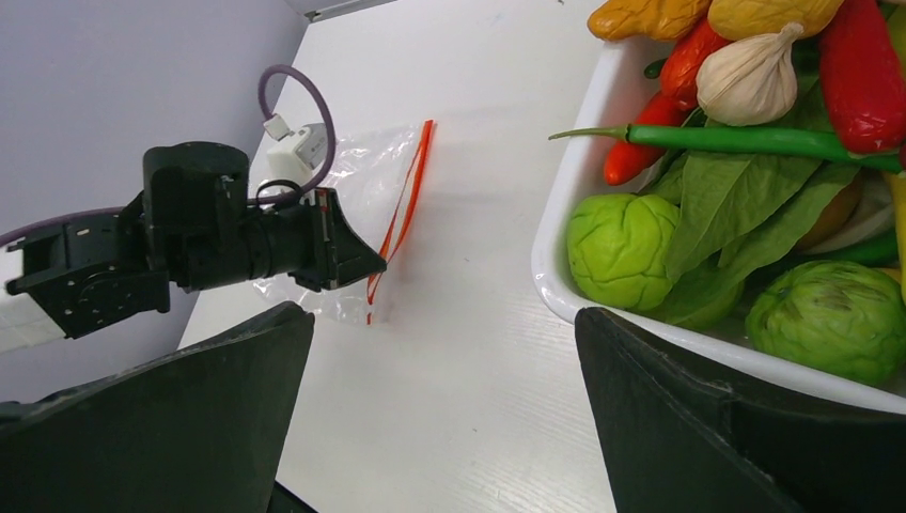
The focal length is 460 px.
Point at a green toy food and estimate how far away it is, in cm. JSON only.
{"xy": [621, 227], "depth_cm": 24.1}
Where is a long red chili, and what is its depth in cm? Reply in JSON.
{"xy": [863, 84], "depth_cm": 21.3}
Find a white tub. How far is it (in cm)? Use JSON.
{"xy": [621, 90], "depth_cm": 30.1}
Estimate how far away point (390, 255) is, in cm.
55.8
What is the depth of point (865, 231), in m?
0.295
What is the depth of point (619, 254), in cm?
24.1
